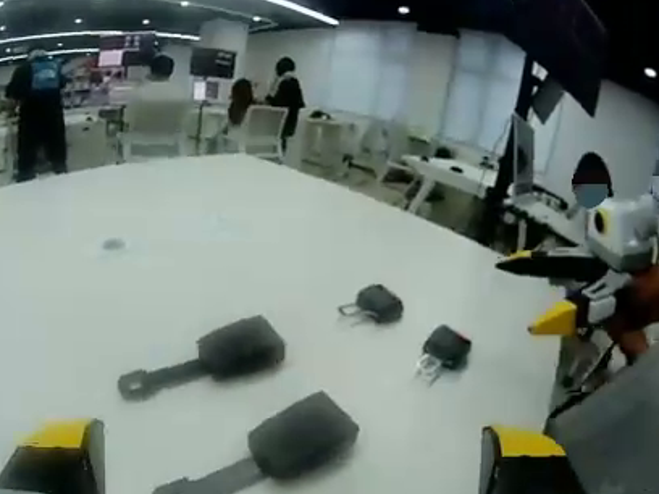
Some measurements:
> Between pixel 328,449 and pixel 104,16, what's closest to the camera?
Pixel 328,449 is closest.
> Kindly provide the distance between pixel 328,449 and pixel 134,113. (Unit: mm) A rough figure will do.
They're about 2498 mm apart.
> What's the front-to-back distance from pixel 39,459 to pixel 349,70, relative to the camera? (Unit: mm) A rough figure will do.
Approximately 4737 mm.
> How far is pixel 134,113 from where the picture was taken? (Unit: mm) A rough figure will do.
Looks like 2006 mm.
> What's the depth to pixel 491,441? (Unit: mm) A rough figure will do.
Approximately 87 mm.
